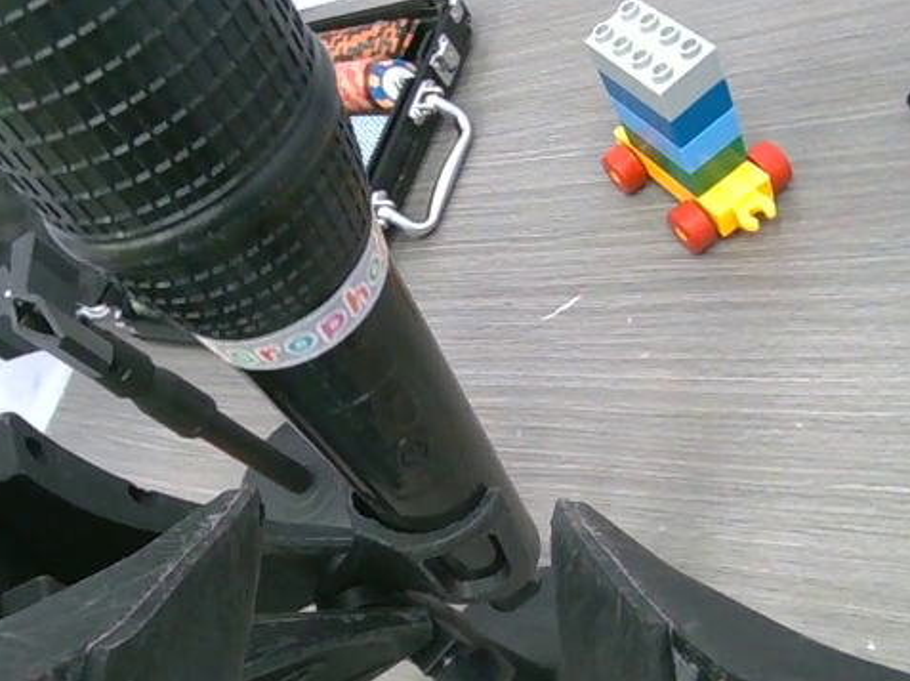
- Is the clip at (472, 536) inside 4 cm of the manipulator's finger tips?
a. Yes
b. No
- b
